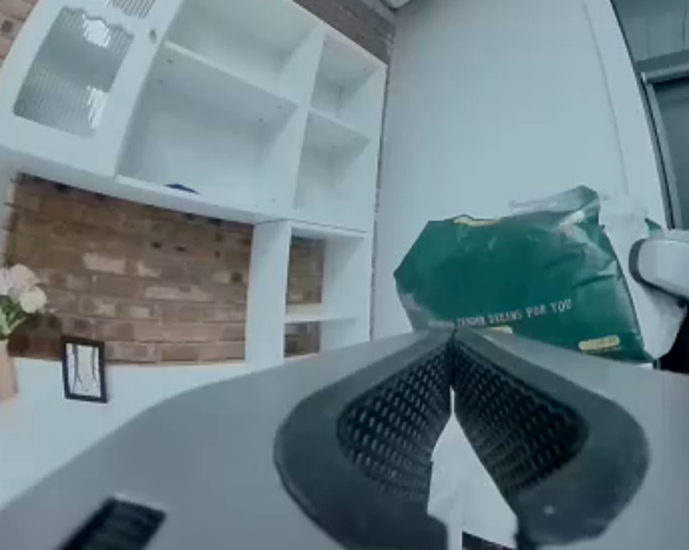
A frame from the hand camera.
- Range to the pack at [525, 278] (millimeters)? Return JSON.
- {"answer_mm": 142}
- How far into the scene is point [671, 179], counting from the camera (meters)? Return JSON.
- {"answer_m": 0.612}
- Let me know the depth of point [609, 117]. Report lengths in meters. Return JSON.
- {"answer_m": 0.581}
